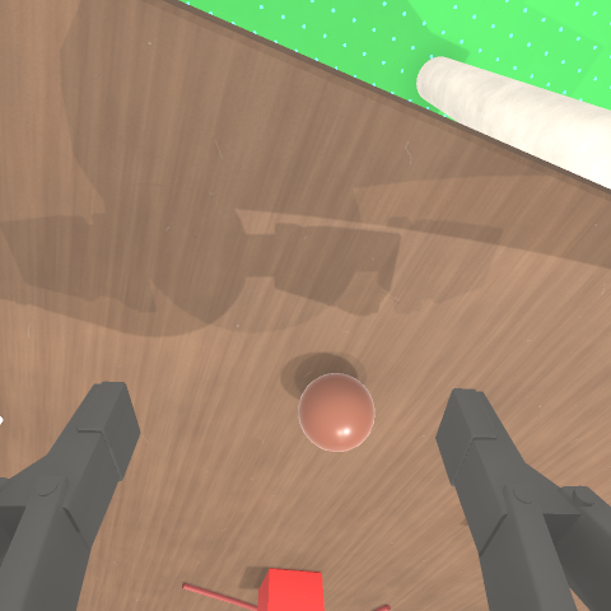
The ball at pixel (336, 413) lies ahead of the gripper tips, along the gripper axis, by 3 cm.
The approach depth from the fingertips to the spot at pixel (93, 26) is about 5 cm.
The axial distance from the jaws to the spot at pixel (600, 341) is 6 cm.
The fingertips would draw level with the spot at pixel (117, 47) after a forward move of 5 cm.
